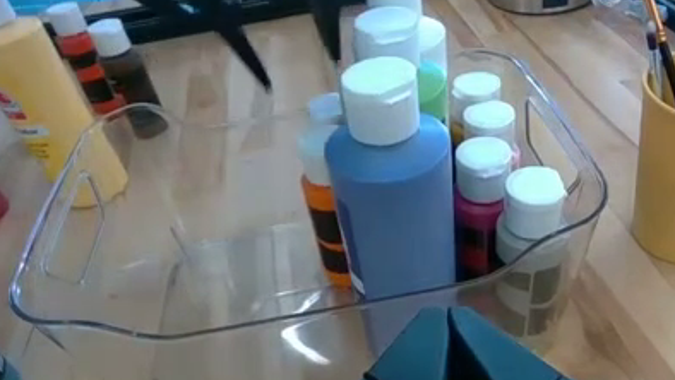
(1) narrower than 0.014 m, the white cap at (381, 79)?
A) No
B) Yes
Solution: A
